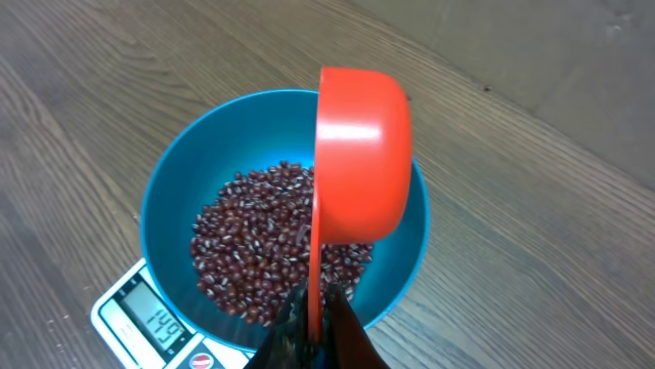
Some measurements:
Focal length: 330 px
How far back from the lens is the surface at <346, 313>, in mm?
74 mm.
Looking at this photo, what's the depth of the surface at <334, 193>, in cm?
9.5 cm.
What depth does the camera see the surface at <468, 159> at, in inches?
13.4 in.
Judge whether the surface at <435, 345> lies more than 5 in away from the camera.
Yes.
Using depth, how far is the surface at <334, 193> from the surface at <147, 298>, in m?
0.218 m.
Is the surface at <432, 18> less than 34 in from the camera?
Yes.
